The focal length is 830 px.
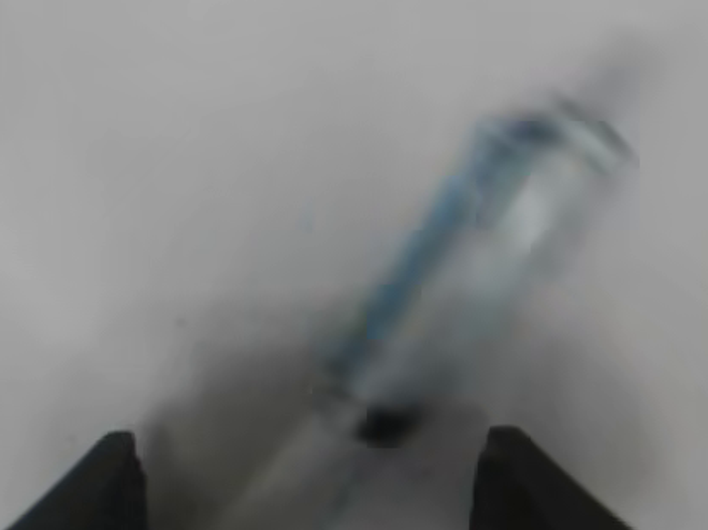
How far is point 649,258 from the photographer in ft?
0.393

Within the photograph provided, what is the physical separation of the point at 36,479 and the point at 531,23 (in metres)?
0.095

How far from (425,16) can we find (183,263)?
47 mm

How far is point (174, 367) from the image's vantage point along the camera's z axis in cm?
11.8

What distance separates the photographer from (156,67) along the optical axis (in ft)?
0.367

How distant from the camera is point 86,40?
0.365 feet

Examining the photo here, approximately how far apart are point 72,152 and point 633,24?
0.255 feet

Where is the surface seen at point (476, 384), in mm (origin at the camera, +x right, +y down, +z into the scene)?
(18, 17, 121)

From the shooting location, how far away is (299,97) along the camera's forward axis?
114 mm

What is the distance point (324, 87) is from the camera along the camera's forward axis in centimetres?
11.4

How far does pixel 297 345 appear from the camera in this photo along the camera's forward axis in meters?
0.119

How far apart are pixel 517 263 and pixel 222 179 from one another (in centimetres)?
4.3

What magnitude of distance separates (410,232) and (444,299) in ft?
0.035

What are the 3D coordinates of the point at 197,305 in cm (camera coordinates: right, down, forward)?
(-2.2, 0.6, 11.7)

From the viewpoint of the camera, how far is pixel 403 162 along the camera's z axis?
11.6cm

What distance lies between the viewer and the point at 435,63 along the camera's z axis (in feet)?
0.376

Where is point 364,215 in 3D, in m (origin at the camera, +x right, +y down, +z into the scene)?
(0.001, -0.007, 0.117)

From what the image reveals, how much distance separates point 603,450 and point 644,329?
0.061 feet
